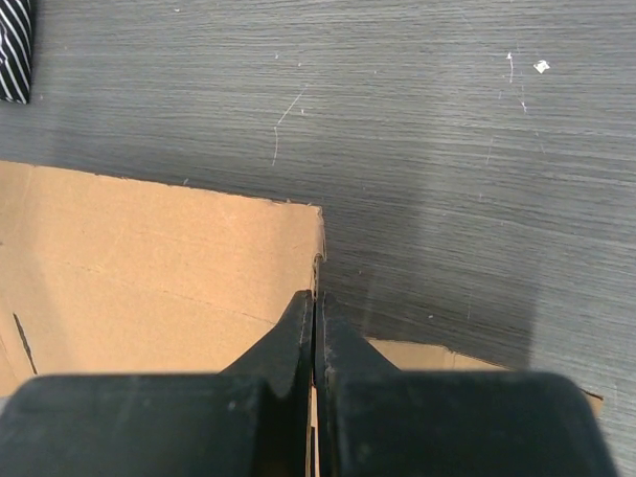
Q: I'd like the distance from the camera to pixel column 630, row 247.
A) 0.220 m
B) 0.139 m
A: A)
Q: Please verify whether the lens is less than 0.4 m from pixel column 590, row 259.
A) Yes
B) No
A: A)
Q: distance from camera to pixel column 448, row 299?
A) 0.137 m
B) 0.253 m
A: B)
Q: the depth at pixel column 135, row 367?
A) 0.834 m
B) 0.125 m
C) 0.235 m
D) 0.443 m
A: C)
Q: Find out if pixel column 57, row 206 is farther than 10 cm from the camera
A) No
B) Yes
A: B)
